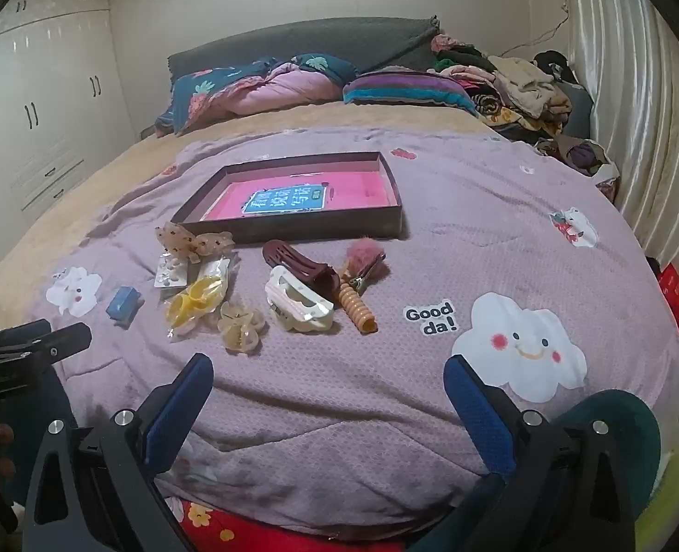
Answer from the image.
**Question:** Camera distance of pixel x=343, y=55? Measure in millimeters.
**Answer:** Around 1618 millimetres.

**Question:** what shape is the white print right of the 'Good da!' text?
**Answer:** a puffy cloud

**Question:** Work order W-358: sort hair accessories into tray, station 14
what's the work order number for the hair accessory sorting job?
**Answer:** The work order number is W-358.

**Question:** Checking: how far is the shallow brown tray at x=295, y=232 from my camera right now? Measure in millimeters.
**Answer:** 331 millimetres from the camera.

**Question:** In three-dimensional space, how far apart are the orange spiral clip at x=357, y=308 and the dotted bow at x=192, y=242? Measure in millimeters.
**Answer:** Around 195 millimetres, point to point.

**Question:** So how far is the pink fluffy clip at x=366, y=257 from the maroon clip at x=298, y=262? Measure in millimeters.
**Answer:** Around 74 millimetres, point to point.

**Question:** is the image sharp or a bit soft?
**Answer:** It's a bit soft, with fine detail looking smeared.

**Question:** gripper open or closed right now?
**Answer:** The gripper is open, with a wide gap between its jaws.

